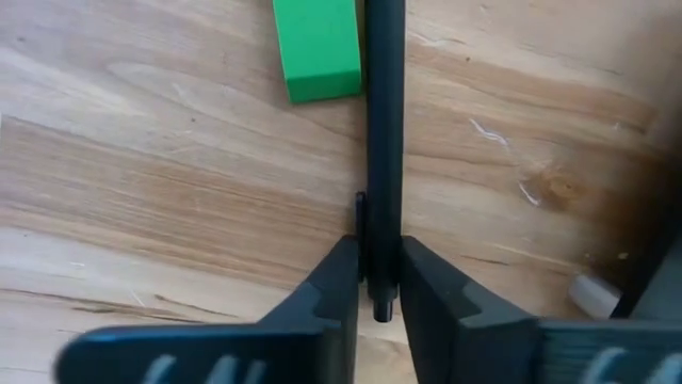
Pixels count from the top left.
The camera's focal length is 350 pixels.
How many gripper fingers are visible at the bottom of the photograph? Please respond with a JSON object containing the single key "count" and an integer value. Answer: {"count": 2}
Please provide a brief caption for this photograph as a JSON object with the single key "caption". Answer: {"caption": "A gripper closing around a pen above a wooden surface"}
How far off is the green eraser at (x=317, y=46) from the point at (x=295, y=243) in millimeters? Roughly is fine. Answer: 54 millimeters
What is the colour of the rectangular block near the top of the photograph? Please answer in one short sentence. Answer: The block is green.
What distance separates the green eraser at (x=317, y=46) from the camera in millimeters? Roughly is fine. Answer: 81 millimeters
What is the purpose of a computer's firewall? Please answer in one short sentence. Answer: A firewall monitors network traffic and blocks connections that are not permitted.
